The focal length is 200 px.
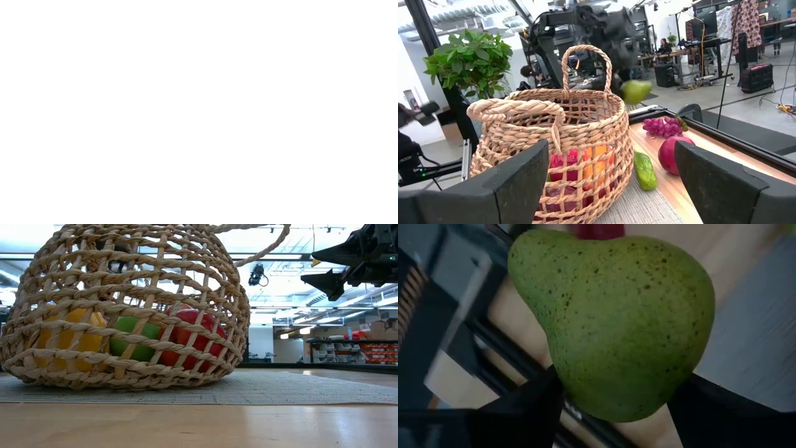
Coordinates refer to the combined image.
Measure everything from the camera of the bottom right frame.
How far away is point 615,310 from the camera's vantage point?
67mm

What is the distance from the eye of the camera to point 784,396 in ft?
0.721

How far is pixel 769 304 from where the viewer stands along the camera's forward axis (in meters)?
0.206

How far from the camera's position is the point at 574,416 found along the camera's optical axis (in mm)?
279

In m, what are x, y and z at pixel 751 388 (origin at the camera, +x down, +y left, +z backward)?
(0.057, -0.174, -0.226)

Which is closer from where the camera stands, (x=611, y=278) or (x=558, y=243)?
(x=611, y=278)

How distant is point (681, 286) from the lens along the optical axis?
6.5cm

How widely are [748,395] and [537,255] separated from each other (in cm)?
26.3

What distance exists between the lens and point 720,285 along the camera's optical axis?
21.4 cm

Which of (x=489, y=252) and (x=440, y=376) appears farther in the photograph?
(x=440, y=376)

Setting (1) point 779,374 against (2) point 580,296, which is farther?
(1) point 779,374

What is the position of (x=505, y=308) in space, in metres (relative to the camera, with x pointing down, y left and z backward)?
(-0.042, 0.131, -0.282)

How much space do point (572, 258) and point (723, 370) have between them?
0.737ft

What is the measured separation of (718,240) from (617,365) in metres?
0.210

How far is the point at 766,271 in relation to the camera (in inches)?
7.92

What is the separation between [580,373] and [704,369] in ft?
0.676

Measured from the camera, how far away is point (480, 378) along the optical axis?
0.975 feet
